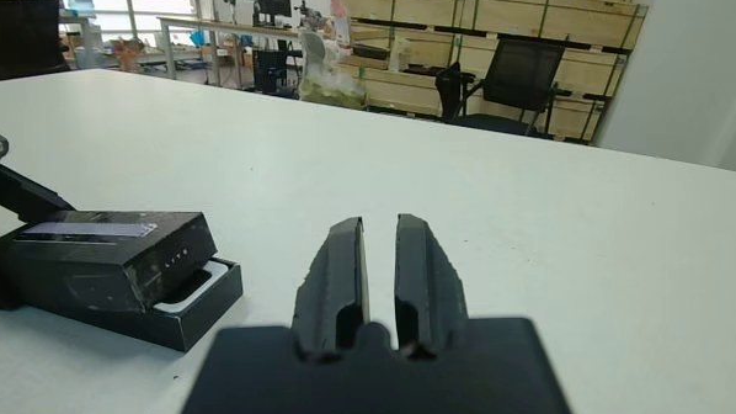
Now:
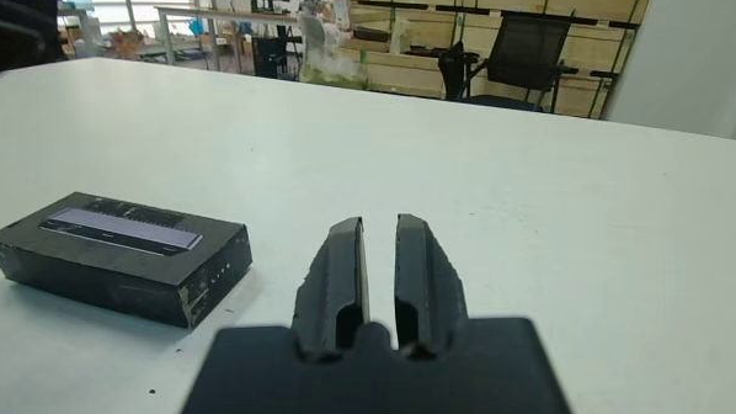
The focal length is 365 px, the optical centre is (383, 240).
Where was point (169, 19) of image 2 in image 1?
[170, 29]
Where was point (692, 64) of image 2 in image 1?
[682, 90]
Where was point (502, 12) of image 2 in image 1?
[499, 35]
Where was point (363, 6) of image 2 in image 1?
[363, 25]
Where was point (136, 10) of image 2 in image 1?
[138, 19]
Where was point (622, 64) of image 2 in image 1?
[614, 88]
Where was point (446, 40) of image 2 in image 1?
[443, 59]
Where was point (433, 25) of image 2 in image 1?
[432, 45]
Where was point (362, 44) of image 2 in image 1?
[361, 61]
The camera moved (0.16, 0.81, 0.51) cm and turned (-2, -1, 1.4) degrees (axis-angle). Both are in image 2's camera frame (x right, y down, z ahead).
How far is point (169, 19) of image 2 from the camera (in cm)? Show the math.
Same point in image 1: (170, 29)
Lens distortion: small
Corrected for the turn = (170, 29) rotated by (2, 1, -1.4) degrees = (169, 19)
Disparity in x = 169 - 169 = 0 px, too small to triangulate
Depth by eye ~ 346.6 cm
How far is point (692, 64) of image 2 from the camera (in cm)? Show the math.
Same point in image 1: (682, 90)
Lens distortion: small
Corrected for the turn = (682, 90) rotated by (2, 1, -1.4) degrees = (694, 65)
Disparity in x = 694 - 692 = 2 px, too small to triangulate
Depth by eye ~ 210.0 cm
